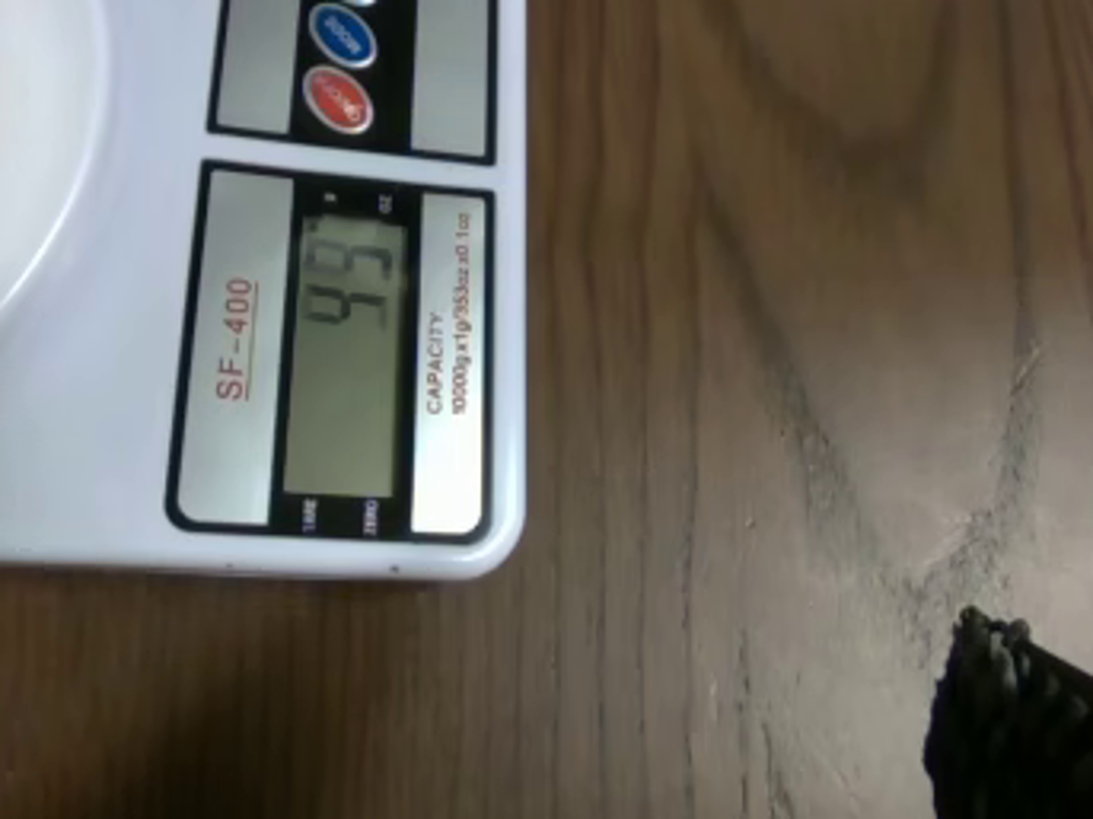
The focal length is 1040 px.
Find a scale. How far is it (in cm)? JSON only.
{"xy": [173, 371], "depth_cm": 17.9}
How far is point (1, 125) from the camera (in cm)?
17.0
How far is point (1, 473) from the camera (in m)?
0.170
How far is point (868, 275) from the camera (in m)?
0.223
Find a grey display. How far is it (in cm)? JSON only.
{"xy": [348, 275], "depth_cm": 19.2}
